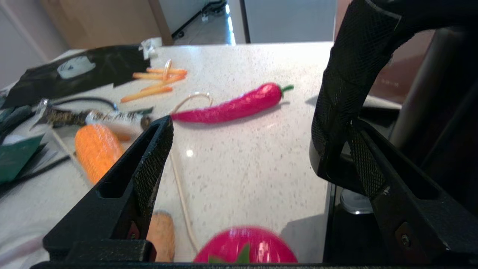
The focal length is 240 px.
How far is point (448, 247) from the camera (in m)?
0.06
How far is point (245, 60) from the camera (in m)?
0.47
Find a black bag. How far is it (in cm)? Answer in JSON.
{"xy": [80, 70], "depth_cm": 54.6}
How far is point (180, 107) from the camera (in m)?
0.39
